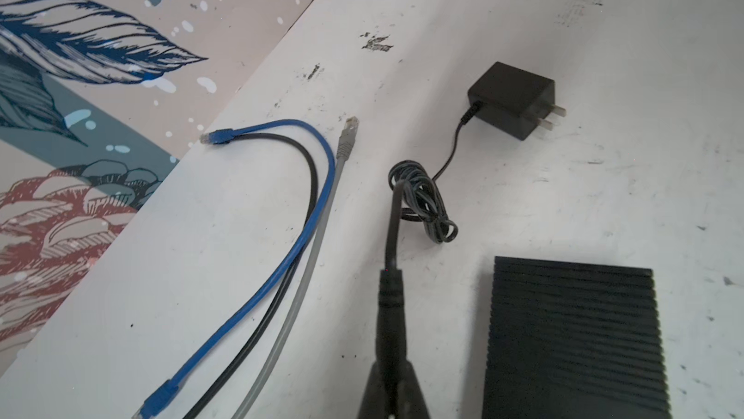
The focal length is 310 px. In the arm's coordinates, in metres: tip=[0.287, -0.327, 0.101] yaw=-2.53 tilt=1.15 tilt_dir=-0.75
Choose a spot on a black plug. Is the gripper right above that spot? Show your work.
Black plug: at (389, 305)
Where the gripper would land: (460, 403)
Gap right in the picture ≈ 0.011 m (measured in the arm's xy plane; from this camera angle, the point appears left of the landing spot)
Gap up in the picture ≈ 0.012 m
Picture right, in the arm's axes = (cos(yaw), sin(yaw)) = (cos(-2.53), sin(-2.53)) = (-0.819, -0.574)
Picture up, in the arm's axes = (-sin(yaw), cos(yaw)) = (0.574, -0.819)
Move = gap right × picture right + gap up × picture up = 0.011 × (-0.819, -0.574) + 0.012 × (0.574, -0.819) = (-0.002, -0.016) m
New position = tip + move = (0.287, -0.327) + (-0.002, -0.016) = (0.285, -0.343) m
Length of the move = √((-0.002)² + (-0.016)²) = 0.016 m
Lined up (within 0.02 m)? 0.016 < 0.02, so yes
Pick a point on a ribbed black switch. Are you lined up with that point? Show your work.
Ribbed black switch: at (572, 358)
Where the gripper would land: (460, 403)
Gap right in the picture ≈ 0.055 m
Gap up in the picture ≈ 0.011 m
Picture right, in the arm's axes = (cos(yaw), sin(yaw)) = (cos(-2.53), sin(-2.53)) = (-0.819, -0.574)
Picture up, in the arm's axes = (-sin(yaw), cos(yaw)) = (0.574, -0.819)
Move = gap right × picture right + gap up × picture up = 0.055 × (-0.819, -0.574) + 0.011 × (0.574, -0.819) = (-0.039, -0.041) m
New position = tip + move = (0.287, -0.327) + (-0.039, -0.041) = (0.248, -0.368) m
Length of the move = √((-0.039)² + (-0.041)²) = 0.057 m
Lined up (within 0.02 m)? 0.057 ≥ 0.02, so no
